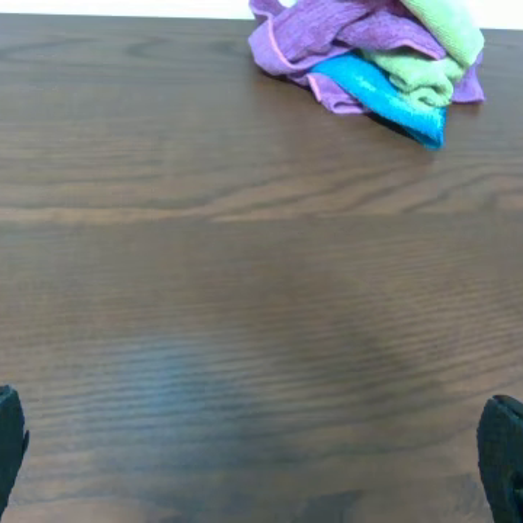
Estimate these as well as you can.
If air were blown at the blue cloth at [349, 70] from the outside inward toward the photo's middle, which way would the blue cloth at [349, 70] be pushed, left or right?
Left

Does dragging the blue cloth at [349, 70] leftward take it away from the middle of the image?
No

